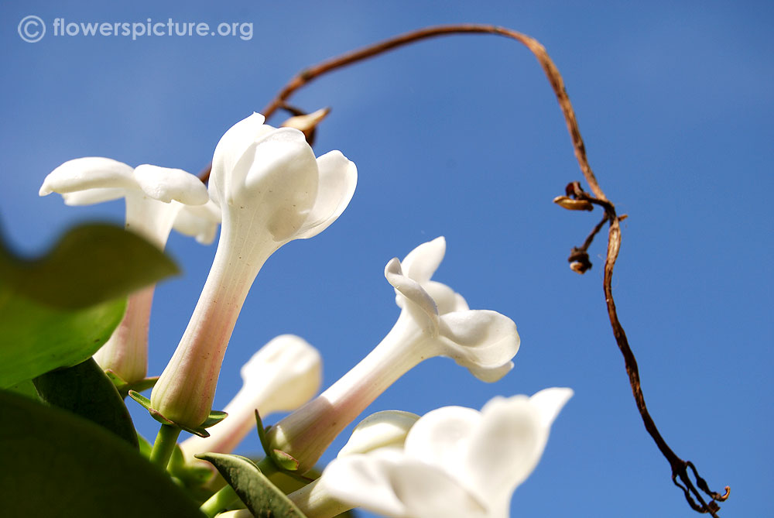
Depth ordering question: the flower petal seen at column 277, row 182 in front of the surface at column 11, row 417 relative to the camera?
no
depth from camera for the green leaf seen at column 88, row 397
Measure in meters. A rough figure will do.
around 0.13 meters
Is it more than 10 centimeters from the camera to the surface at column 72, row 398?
yes
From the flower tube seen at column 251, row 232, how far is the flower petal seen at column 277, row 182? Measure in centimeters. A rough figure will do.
around 1 centimeter
